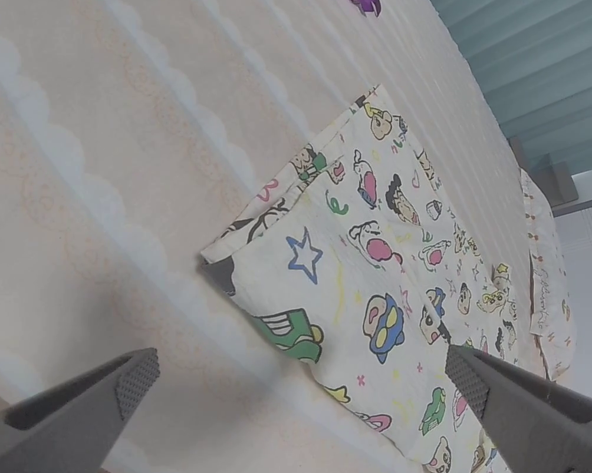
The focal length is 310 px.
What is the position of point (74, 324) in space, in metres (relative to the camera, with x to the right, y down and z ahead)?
(-0.089, 0.037, 0.106)

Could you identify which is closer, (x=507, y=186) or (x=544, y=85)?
(x=507, y=186)

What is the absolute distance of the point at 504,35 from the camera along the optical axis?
1.073 meters

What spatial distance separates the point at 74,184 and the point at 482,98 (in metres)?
1.357

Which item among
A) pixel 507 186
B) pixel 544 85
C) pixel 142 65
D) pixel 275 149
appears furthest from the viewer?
pixel 544 85

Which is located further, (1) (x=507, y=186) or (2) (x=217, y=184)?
(1) (x=507, y=186)

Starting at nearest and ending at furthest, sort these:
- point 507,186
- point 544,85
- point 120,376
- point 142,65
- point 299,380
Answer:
point 120,376
point 142,65
point 299,380
point 507,186
point 544,85

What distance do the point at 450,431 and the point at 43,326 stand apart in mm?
343

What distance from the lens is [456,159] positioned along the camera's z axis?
485mm

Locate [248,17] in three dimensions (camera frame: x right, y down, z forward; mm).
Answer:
(-40, -178, 212)

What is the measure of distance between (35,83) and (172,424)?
0.554 feet

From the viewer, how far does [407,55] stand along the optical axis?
466 millimetres

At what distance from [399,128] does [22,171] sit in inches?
12.93

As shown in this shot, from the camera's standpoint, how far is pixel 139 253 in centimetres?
12.9

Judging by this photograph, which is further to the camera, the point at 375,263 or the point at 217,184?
the point at 375,263

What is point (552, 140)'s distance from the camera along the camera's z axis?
52.17 inches

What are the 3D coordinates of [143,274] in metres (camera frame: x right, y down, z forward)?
(-0.068, 0.018, 0.128)

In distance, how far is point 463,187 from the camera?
0.476 meters

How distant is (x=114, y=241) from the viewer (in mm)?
123

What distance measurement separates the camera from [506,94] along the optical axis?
127.4 cm

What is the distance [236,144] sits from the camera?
17.9 centimetres

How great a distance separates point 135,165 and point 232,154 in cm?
5.9
